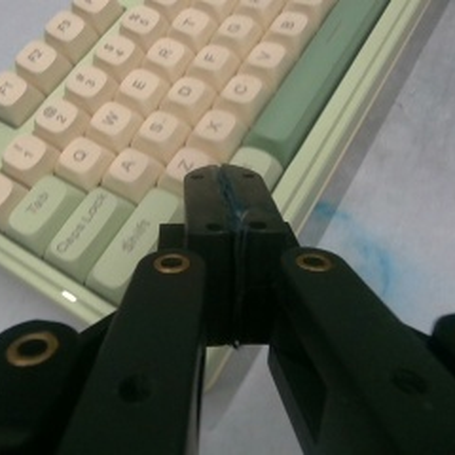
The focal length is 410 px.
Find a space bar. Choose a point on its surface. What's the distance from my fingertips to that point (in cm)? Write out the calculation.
Where the fingertips would meet: at (215, 210), depth ~ 10.8 cm
Space bar: at (279, 129), depth ~ 14.4 cm
Ahead = object depth - fingertip depth = 14.4 - 10.8 = 3.6 cm
Right of the fingertips ~ 2.4 cm
Down from the fingertips ~ -3.0 cm
Distance = sqrt(ahead**2 + right**2 + down**2) = sqrt(3.6**2 + 2.4**2 + (-3.0)**2) = 5.3 cm
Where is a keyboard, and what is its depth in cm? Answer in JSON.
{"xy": [156, 88], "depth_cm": 16.0}
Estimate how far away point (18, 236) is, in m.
0.141
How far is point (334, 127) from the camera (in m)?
0.151
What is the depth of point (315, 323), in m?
0.065
